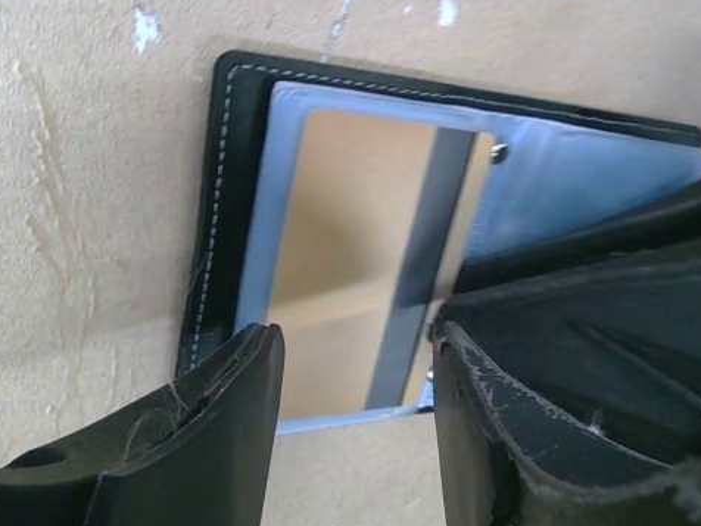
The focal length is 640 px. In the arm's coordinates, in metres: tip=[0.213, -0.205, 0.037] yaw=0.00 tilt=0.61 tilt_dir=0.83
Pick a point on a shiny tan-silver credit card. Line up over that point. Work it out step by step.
Shiny tan-silver credit card: pixel (351, 246)
Spot straight below the gripper: (322, 296)
Error right in the picture ≈ 0.008 m
Error up in the picture ≈ 0.013 m
Picture right, in the arm's axes = (cos(yaw), sin(yaw)) = (cos(0.00), sin(0.00)) = (1.000, 0.000)
Picture up, in the arm's axes = (-sin(yaw), cos(yaw)) = (0.000, 1.000)
Move = error right × picture right + error up × picture up = 0.008 × (1.000, 0.000) + 0.013 × (0.000, 1.000) = (0.008, 0.013) m
Target = tip + move = (0.213, -0.205) + (0.008, 0.013) = (0.221, -0.192) m
Distance to move = √(0.008² + 0.013²) = 0.015 m
Lined up to begin with (within 0.02 m)? 0.015 < 0.02, so yes
